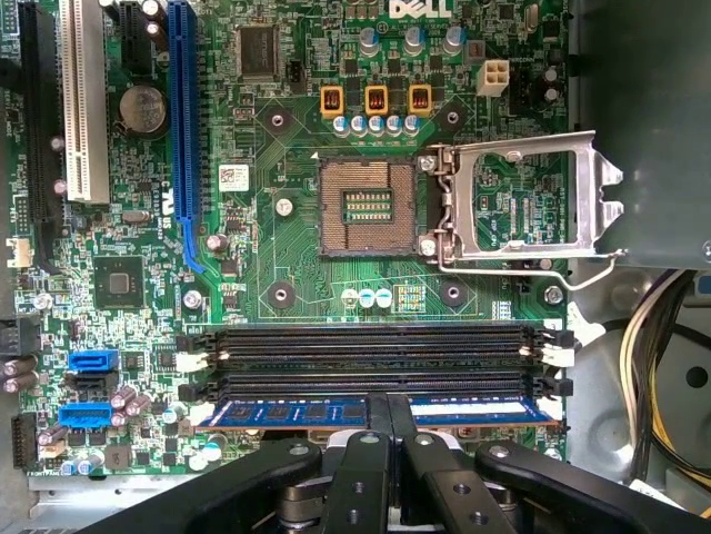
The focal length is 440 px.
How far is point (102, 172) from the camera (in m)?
0.186
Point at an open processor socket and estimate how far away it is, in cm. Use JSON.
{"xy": [367, 206], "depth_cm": 18.9}
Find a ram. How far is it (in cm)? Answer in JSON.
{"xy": [299, 411], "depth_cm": 18.1}
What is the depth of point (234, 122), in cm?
18.9
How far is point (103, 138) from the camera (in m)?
0.186
